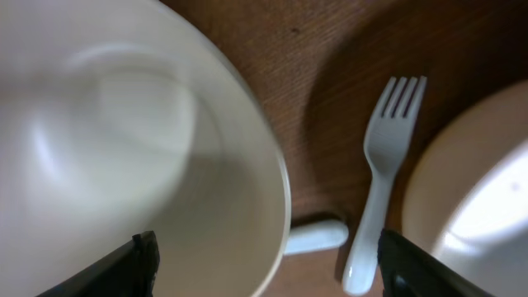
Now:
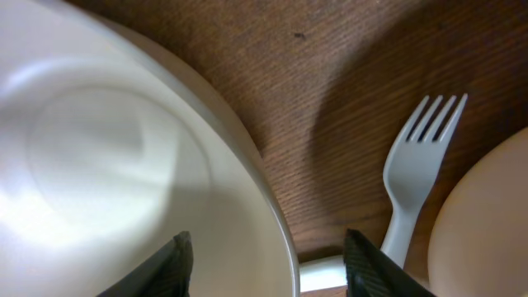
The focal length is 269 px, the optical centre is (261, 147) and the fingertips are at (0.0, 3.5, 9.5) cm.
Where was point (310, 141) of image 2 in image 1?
[304, 117]
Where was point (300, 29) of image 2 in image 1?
[296, 25]
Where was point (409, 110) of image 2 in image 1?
[381, 90]
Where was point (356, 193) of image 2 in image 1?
[343, 164]
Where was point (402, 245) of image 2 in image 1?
[381, 208]
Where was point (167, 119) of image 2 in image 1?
[189, 96]
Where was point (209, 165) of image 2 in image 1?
[221, 137]
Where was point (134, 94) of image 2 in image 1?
[165, 74]
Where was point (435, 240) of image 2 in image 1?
[408, 200]
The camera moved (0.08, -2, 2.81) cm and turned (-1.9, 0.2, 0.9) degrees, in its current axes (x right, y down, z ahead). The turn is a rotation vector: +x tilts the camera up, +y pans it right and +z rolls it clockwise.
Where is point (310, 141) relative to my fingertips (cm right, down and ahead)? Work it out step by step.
Same point in image 1: (304, 117)
Lens distortion: small
With the camera's turn undone = (304, 117) rotated by (1.9, -0.2, -0.9) degrees = (303, 107)
Disparity in y = 107 − 141 = -34 px
Pixels from centre = 107 − 147 = -40 px
Depth = (focal length × move down − pixels from centre × move ahead) / disparity = (269 × (-2) − (-40) × 2.81) / (-34) = (-538 − (-112.4)) / (-34) = -425.6 / (-34) = 12.5 cm
Right of the camera = (x − centre x) × depth / focal length = (310 − 261) × 12.5 / 269 = 2.3 cm
Down from the camera = (y − centre y) × depth / focal length = (141 − 147) × 12.5 / 269 = -0.3 cm
Offset = (right, down, depth) − fingertips = (2.3, -0.3, 12.5) − (0.0, 3.5, 9.5) = (2.3, -3.8, 3.0) cm
Between the fingers? no
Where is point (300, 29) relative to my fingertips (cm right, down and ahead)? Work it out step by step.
Same point in image 1: (296, 25)
Lens distortion: small
With the camera's turn undone = (296, 25) rotated by (1.9, -0.2, -0.9) degrees = (294, 14)
Disparity in y = 14 − 29 = -15 px
Pixels from centre = 14 − 147 = -133 px
Depth = (focal length × move down − pixels from centre × move ahead) / disparity = (269 × (-2) − (-133) × 2.81) / (-15) = (-538 − (-373.73)) / (-15) = -164.27 / (-15) = 11.0 cm
Right of the camera = (x − centre x) × depth / focal length = (300 − 261) × 11.0 / 269 = 1.6 cm
Down from the camera = (y − centre y) × depth / focal length = (29 − 147) × 11.0 / 269 = -4.8 cm
Offset = (right, down, depth) − fingertips = (1.6, -4.8, 11.0) − (0.0, 3.5, 9.5) = (1.6, -8.3, 1.5) cm
Between the fingers? no
